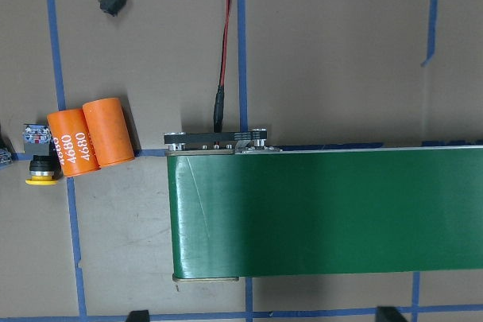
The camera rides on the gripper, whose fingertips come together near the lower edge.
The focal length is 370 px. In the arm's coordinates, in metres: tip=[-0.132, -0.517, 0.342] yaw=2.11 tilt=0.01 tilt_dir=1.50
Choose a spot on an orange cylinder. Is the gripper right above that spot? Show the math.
Orange cylinder: at (68, 127)
Going straight down, the gripper lands at: (240, 205)
Error right in the picture ≈ -0.207 m
Error up in the picture ≈ 0.096 m
Picture right, in the arm's axes = (cos(yaw), sin(yaw)) = (cos(2.11), sin(2.11)) = (-0.513, 0.858)
Picture up, in the arm's axes = (-sin(yaw), cos(yaw)) = (-0.858, -0.513)
Move = error right × picture right + error up × picture up = -0.207 × (-0.513, 0.858) + 0.096 × (-0.858, -0.513) = (0.024, -0.227) m
Goal = tip + move = (-0.132, -0.517) + (0.024, -0.227) = (-0.108, -0.744) m
Length of the move = √(0.024² + (-0.227)²) = 0.228 m
Lined up (within 0.02 m)? 0.228 ≥ 0.02, so no
